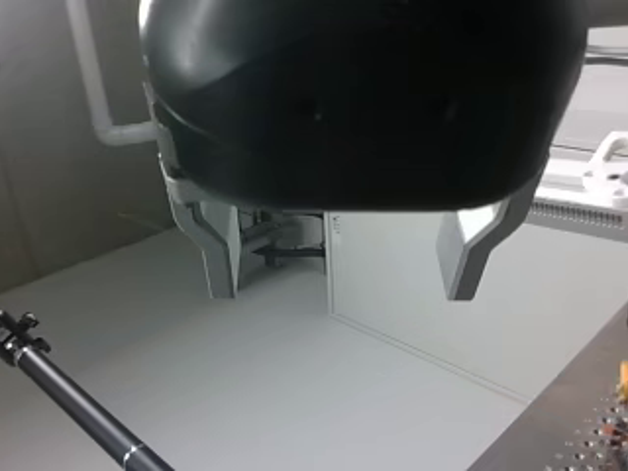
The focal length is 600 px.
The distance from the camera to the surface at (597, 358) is 0.64 metres.
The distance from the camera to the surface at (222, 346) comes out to 1.86 metres.
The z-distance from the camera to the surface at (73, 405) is 0.63 metres.
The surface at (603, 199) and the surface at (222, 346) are 1.64 metres apart.
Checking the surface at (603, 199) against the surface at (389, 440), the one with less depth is the surface at (603, 199).
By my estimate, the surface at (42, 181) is 2.25 metres from the camera.
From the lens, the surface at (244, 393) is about 1.65 metres away.
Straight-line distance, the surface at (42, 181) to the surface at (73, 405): 1.83 metres.
